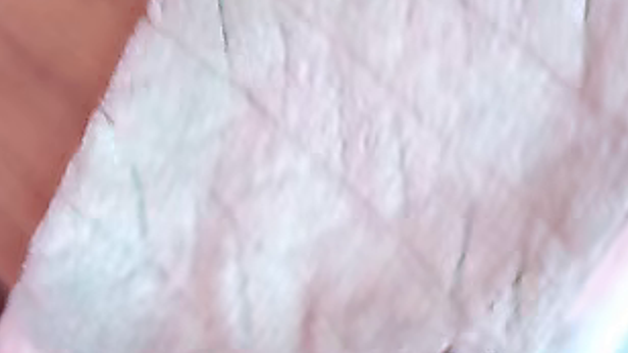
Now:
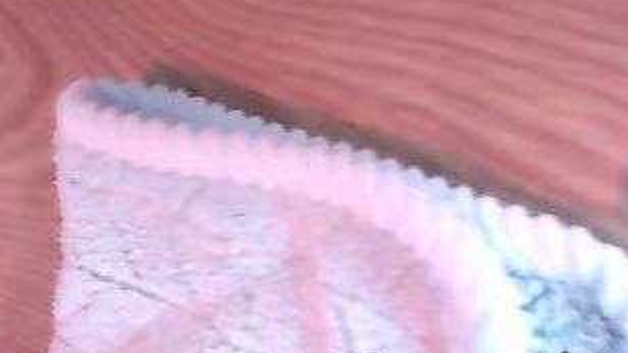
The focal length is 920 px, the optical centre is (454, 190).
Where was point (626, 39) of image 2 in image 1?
out of view
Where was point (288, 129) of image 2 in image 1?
out of view
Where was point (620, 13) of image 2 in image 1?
out of view
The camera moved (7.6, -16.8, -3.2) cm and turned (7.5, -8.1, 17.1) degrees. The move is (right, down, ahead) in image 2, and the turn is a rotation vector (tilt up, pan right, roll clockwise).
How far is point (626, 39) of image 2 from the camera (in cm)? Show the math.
Same point in image 1: out of view, so can't triangulate
Depth ≈ 14.7 cm
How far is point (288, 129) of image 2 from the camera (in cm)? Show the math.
Same point in image 1: out of view, so can't triangulate
Depth ≈ 18.5 cm
